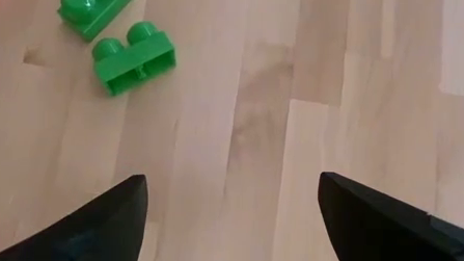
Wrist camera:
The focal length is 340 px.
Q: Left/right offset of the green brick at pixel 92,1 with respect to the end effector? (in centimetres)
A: 8.9 cm left.
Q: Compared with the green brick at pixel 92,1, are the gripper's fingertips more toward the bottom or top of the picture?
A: Bottom.
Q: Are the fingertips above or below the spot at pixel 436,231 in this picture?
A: Above.
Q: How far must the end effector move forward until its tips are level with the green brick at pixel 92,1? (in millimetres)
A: 187 mm.
